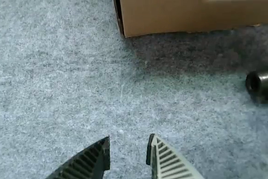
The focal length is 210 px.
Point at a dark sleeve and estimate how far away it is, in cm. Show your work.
Location: (258, 85)
Edges: (256, 71), (256, 102)
Size in pixels = 102 − 71 = 31 px
Actual size ≈ 2.1 cm
Depth = focal length × actual size ÷ size in pixels = 210 × 2.1 ÷ 31 = 14.2 cm
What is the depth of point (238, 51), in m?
0.149
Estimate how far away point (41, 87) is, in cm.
15.7
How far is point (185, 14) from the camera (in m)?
0.128
